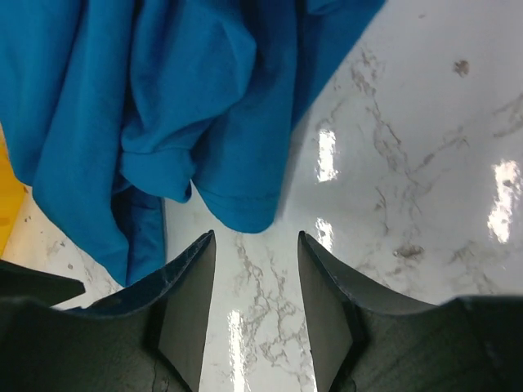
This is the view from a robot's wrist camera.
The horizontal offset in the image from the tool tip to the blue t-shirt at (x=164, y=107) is 4.5cm left.
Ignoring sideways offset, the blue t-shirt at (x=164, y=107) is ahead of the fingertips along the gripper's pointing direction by 5.6cm.
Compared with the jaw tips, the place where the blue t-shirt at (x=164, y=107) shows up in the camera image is higher.
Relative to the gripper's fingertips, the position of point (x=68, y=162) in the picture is higher.
